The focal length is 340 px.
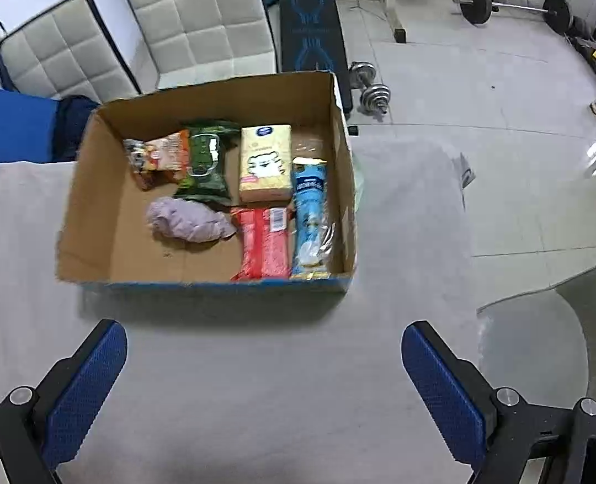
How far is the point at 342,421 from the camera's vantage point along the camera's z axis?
349 mm

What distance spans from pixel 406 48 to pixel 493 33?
717mm

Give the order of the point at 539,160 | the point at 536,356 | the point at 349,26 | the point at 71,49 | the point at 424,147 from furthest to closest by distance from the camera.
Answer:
1. the point at 349,26
2. the point at 539,160
3. the point at 71,49
4. the point at 536,356
5. the point at 424,147

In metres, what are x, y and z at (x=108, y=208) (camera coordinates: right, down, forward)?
(-0.268, -0.045, 0.432)

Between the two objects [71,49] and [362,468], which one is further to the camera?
[71,49]

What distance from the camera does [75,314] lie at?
0.405 m

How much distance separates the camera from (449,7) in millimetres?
1655

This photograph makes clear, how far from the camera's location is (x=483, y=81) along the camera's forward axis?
4.640ft

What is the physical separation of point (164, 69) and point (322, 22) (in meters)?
0.817

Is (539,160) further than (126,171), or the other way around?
(539,160)

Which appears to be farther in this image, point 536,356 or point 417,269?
point 536,356

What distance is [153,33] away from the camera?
84.5cm

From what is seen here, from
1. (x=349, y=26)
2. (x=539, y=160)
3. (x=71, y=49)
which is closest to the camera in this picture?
(x=71, y=49)

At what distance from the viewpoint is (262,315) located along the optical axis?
39.7 cm

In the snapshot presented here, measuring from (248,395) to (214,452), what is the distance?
0.282 ft

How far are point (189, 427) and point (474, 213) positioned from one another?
1.199 meters

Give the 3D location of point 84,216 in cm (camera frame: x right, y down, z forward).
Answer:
(-27.5, -3.1, 38.1)

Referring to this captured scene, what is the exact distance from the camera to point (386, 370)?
0.366 meters

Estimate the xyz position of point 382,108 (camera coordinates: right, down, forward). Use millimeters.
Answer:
(361, -546, 1313)

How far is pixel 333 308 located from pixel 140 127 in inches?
14.71

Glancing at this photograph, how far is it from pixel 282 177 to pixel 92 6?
2.827 ft

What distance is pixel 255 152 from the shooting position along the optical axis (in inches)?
16.96

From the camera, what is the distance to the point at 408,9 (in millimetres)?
1640
